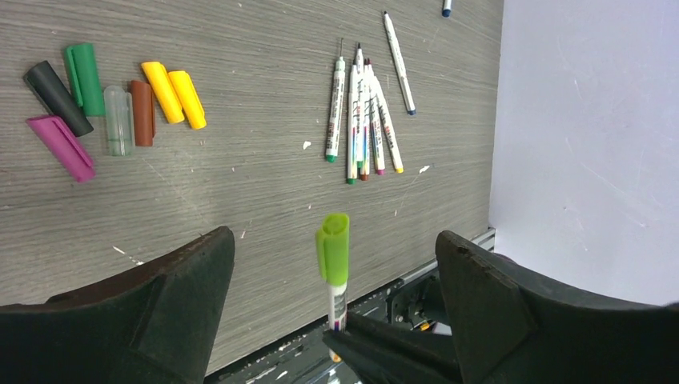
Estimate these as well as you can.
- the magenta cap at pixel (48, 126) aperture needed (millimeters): 15
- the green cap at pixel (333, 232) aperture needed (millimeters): 14
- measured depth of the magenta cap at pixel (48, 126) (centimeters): 18.8
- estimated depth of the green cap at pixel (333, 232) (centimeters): 14.4
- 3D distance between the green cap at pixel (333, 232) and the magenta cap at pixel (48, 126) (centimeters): 17.2
